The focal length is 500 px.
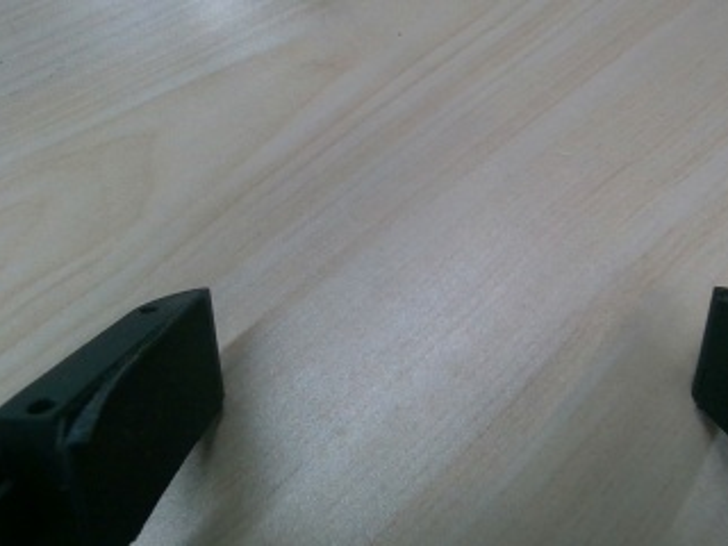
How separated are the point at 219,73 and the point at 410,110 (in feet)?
0.203

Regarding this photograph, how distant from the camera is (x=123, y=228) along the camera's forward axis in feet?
0.440

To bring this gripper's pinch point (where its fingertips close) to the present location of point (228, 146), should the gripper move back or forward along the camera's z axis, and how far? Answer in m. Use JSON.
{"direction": "forward", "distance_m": 0.033}

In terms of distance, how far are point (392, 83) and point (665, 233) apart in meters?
0.091

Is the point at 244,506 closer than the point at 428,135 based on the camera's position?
Yes

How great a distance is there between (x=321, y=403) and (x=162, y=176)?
78mm

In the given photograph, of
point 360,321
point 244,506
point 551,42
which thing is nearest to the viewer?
point 244,506

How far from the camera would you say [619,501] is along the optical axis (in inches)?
3.92

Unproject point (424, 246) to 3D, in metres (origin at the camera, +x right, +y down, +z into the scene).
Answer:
(0.016, -0.007, 0.126)

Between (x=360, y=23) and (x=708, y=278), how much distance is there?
133 mm

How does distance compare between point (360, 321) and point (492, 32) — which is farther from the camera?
point (492, 32)

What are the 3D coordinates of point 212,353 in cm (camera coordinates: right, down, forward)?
(-2.7, 1.4, 9.1)

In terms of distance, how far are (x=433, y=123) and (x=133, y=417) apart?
0.111 meters

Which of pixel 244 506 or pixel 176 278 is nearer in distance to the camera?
pixel 244 506

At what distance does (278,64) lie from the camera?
160 mm

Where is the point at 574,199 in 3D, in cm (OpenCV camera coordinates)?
(5.8, -2.0, 13.2)

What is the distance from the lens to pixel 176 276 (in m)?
0.129

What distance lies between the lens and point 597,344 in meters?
0.114

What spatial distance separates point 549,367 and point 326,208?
69 millimetres

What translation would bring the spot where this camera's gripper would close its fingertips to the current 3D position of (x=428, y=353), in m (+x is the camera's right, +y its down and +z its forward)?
(-0.004, 0.011, 0.002)

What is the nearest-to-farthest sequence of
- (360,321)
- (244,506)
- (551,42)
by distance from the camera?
(244,506) < (360,321) < (551,42)

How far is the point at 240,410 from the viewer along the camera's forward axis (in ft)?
0.324

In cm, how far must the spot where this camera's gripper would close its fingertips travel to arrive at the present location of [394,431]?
3.0

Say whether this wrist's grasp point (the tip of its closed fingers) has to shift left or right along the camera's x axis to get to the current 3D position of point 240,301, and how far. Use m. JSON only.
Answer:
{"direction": "left", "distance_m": 0.049}

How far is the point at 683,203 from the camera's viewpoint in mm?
126

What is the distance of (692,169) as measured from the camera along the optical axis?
0.133 meters

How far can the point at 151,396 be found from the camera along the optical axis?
0.235ft
